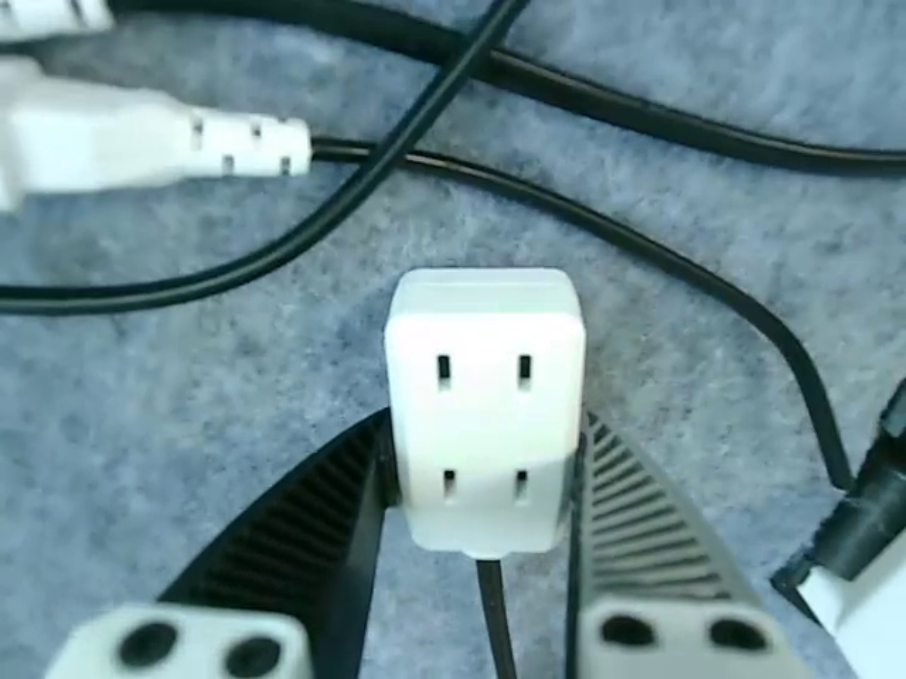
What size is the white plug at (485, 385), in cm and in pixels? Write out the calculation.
Actual size ~ 5.6 cm
Endpoints: (485, 270), (485, 558)
Apparent size = 558 - 270 = 288 px
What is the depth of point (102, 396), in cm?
12.7
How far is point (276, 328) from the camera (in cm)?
12.5
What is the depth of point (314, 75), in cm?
10.5
